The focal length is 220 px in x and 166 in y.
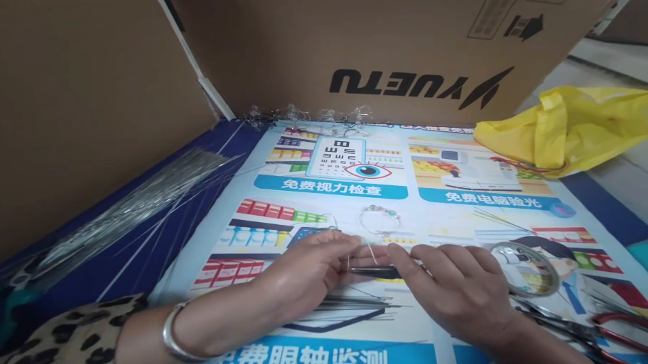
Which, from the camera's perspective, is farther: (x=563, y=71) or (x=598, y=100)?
(x=563, y=71)

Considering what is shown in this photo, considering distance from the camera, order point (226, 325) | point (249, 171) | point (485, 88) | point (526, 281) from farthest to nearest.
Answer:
point (485, 88) → point (249, 171) → point (526, 281) → point (226, 325)

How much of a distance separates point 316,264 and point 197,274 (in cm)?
15.9

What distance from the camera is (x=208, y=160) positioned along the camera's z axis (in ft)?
1.384

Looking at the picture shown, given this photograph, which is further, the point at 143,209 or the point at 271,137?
the point at 271,137

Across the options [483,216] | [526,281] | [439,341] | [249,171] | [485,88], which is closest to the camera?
[439,341]

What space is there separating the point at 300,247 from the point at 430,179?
294 millimetres

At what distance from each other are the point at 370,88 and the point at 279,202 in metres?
0.359

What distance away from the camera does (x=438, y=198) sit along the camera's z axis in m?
0.349

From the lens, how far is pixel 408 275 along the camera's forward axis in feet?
0.592

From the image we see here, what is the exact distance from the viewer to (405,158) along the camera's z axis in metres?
0.434

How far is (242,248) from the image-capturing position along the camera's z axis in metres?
0.285

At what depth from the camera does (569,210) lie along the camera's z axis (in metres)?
0.319

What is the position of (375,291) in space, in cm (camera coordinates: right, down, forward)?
(5.8, 16.4, 23.6)

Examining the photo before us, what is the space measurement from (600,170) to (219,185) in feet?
2.431

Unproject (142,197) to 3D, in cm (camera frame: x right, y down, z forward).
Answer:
(-25.2, 3.1, 34.9)

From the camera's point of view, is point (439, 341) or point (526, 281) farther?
point (526, 281)

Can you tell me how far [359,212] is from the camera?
322 mm

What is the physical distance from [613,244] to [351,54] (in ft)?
1.940

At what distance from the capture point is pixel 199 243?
293mm

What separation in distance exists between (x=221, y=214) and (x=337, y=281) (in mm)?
202

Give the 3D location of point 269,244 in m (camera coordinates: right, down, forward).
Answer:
(-0.067, 0.105, 0.289)

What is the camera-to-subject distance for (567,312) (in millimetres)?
209
